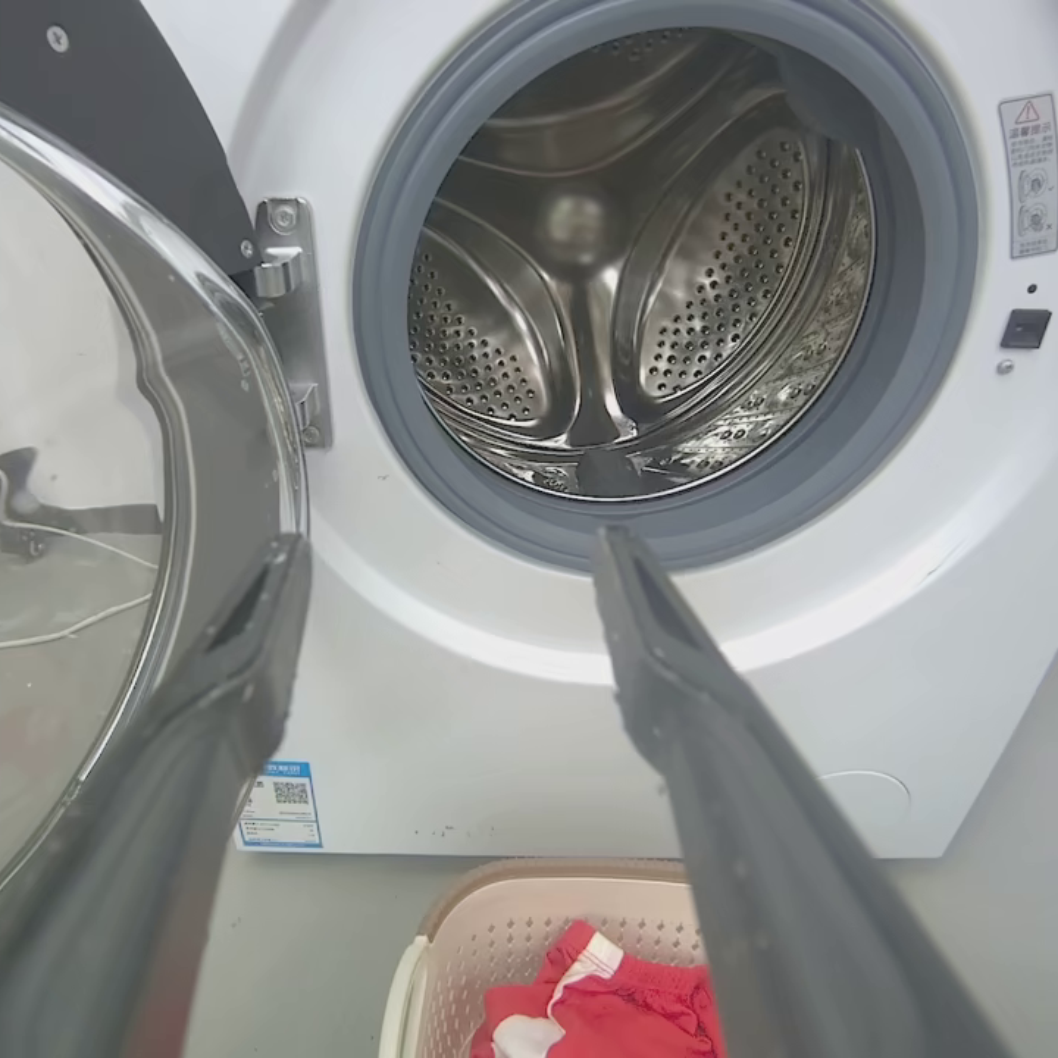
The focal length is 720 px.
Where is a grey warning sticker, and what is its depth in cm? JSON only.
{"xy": [1030, 122], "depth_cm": 34.5}
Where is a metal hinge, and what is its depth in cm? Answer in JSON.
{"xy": [285, 222], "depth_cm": 37.9}
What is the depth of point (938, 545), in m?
0.458
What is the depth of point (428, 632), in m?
0.494
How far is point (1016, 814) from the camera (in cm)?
67.7
